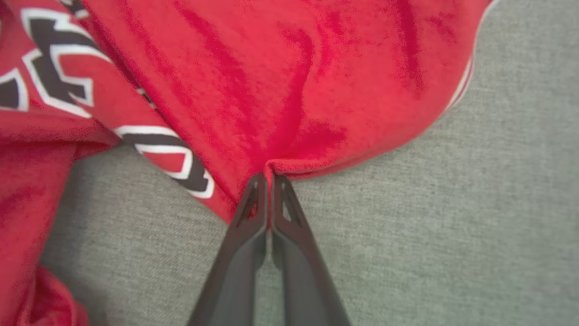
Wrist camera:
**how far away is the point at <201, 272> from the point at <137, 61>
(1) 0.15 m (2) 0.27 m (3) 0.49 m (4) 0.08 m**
4

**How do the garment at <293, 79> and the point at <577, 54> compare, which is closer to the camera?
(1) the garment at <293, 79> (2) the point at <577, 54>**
1

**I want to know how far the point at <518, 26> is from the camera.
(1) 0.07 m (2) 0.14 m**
2

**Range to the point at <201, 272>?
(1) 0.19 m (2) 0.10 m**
2

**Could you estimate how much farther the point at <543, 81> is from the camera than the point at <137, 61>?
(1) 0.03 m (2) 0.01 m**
1

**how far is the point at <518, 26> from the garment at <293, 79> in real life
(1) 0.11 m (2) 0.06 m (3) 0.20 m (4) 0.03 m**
1

